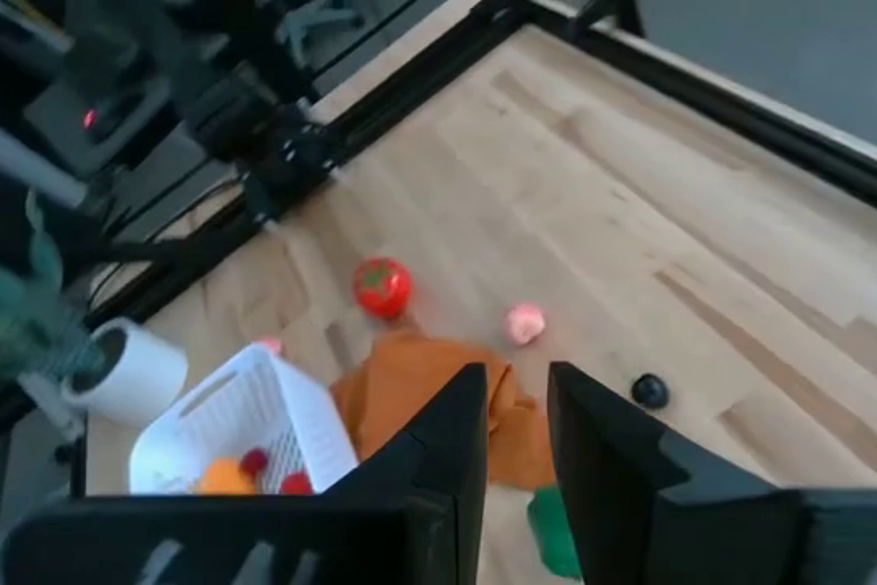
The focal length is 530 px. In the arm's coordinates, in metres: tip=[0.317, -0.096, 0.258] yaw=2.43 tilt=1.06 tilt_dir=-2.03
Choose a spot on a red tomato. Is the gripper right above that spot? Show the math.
Red tomato: at (382, 285)
Where the gripper would land: (685, 576)
Offset right in the image: about -0.199 m
Offset up in the image: about 0.239 m
Image right, in the arm's axes = (cos(yaw), sin(yaw)) = (cos(2.43), sin(2.43)) = (-0.757, 0.653)
Image up, in the arm's axes = (-sin(yaw), cos(yaw)) = (-0.653, -0.757)
Move = offset right * image right + offset up * image up = -0.199 * (-0.757, 0.653) + 0.239 * (-0.653, -0.757) = (-0.005, -0.311) m
Target = tip + move = (0.317, -0.096) + (-0.005, -0.311) = (0.312, -0.407) m
Length of the move = sqrt((-0.005)^2 + (-0.311)^2) = 0.311 m
Lined up (within 0.02 m)? 0.311 >= 0.02, so no
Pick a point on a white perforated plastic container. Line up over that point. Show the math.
White perforated plastic container: at (259, 405)
Where the gripper would land: (685, 576)
Offset right in the image: about -0.315 m
Offset up in the image: about 0.145 m
Image right, in the arm's axes = (cos(yaw), sin(yaw)) = (cos(2.43), sin(2.43)) = (-0.757, 0.653)
Image up, in the arm's axes = (-sin(yaw), cos(yaw)) = (-0.653, -0.757)
Move = offset right * image right + offset up * image up = -0.315 * (-0.757, 0.653) + 0.145 * (-0.653, -0.757) = (0.144, -0.315) m
Target = tip + move = (0.317, -0.096) + (0.144, -0.315) = (0.461, -0.411) m
Length of the move = sqrt(0.144^2 + (-0.315)^2) = 0.346 m
Lined up before moving (within 0.02 m)? 0.346 >= 0.02, so no
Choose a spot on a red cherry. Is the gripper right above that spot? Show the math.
Red cherry: at (255, 460)
Where the gripper would land: (685, 576)
Offset right in the image: about -0.329 m
Offset up in the image: about 0.106 m
Image right, in the arm's axes = (cos(yaw), sin(yaw)) = (cos(2.43), sin(2.43)) = (-0.757, 0.653)
Image up, in the arm's axes = (-sin(yaw), cos(yaw)) = (-0.653, -0.757)
Move = offset right * image right + offset up * image up = -0.329 * (-0.757, 0.653) + 0.106 * (-0.653, -0.757) = (0.180, -0.295) m
Target = tip + move = (0.317, -0.096) + (0.180, -0.295) = (0.497, -0.391) m
Length of the move = sqrt(0.180^2 + (-0.295)^2) = 0.346 m
Lined up (within 0.02 m)? 0.346 >= 0.02, so no
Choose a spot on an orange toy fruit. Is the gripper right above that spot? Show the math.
Orange toy fruit: at (223, 481)
Where the gripper would land: (685, 576)
Offset right in the image: about -0.335 m
Offset up in the image: about 0.082 m
Image right, in the arm's axes = (cos(yaw), sin(yaw)) = (cos(2.43), sin(2.43)) = (-0.757, 0.653)
Image up, in the arm's axes = (-sin(yaw), cos(yaw)) = (-0.653, -0.757)
Move = offset right * image right + offset up * image up = -0.335 * (-0.757, 0.653) + 0.082 * (-0.653, -0.757) = (0.200, -0.281) m
Target = tip + move = (0.317, -0.096) + (0.200, -0.281) = (0.517, -0.377) m
Length of the move = sqrt(0.200^2 + (-0.281)^2) = 0.345 m
Lined up (within 0.02 m)? 0.345 >= 0.02, so no
